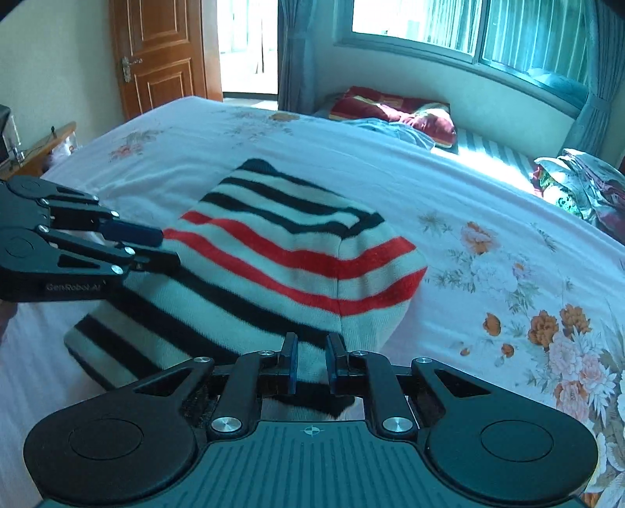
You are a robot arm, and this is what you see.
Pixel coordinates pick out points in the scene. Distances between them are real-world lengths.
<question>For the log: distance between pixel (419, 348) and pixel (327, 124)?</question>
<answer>About 46.8 cm</answer>
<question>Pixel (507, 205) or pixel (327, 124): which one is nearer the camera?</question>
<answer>Pixel (507, 205)</answer>
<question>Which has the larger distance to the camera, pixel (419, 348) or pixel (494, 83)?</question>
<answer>Pixel (494, 83)</answer>
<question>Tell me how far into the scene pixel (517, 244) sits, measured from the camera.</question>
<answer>About 32.5 cm</answer>
